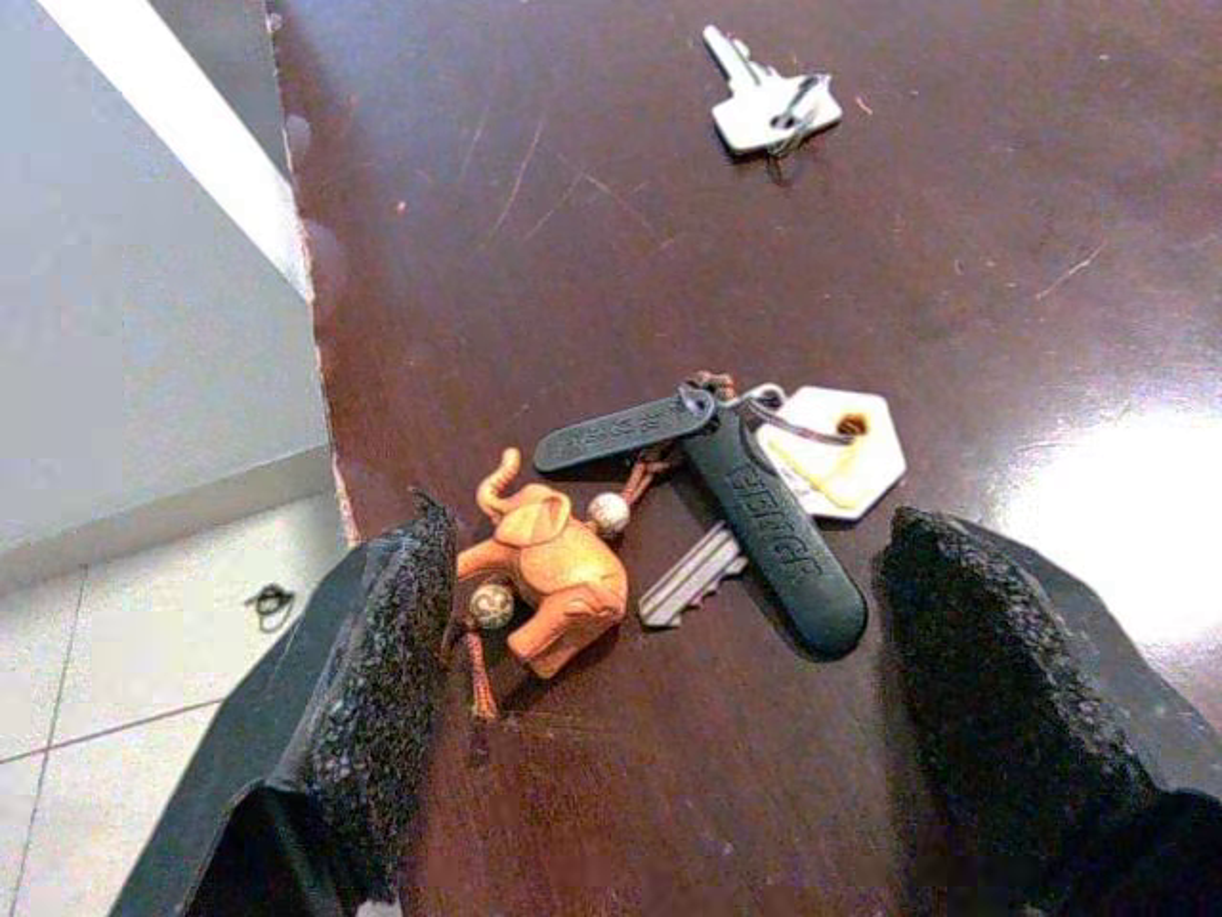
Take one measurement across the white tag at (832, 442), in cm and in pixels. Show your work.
Physical size ≈ 2.2 cm
Endpoints: (789, 398), (883, 493)
Size in pixels = √((883 - 789)² + (493 - 398)²) = 134 px
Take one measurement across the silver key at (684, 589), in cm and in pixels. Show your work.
Physical size ≈ 1.8 cm
Endpoints: (649, 625), (735, 540)
Size in pixels = √((735 - 649)² + (625 - 540)²) = 121 px
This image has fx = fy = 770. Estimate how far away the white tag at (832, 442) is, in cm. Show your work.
Depth = focal length · physical size / size in pixels = 770 · 2.2 / 134 = 12.6 cm
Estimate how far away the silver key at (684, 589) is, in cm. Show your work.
Depth = focal length · physical size / size in pixels = 770 · 1.8 / 121 = 11.5 cm
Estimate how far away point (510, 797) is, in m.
0.107
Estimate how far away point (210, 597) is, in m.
0.923
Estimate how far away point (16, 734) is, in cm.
89.8
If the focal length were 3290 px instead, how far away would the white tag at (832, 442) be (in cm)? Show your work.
Depth = focal length · physical size / size in pixels = 3290 · 2.2 / 134 = 54.0 cm
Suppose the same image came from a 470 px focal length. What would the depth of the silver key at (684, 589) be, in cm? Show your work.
Depth = focal length · physical size / size in pixels = 470 · 1.8 / 121 = 7.0 cm
